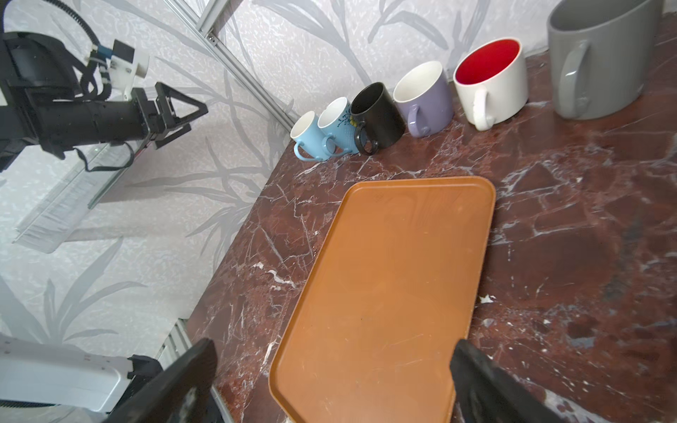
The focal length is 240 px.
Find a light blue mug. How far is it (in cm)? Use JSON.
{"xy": [306, 134], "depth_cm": 56.8}
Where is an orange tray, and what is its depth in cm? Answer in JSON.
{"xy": [379, 322], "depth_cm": 32.9}
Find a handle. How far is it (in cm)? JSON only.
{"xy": [572, 110], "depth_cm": 25.9}
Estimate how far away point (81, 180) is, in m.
0.503
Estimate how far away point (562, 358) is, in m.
0.213
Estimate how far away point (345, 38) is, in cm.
56.4
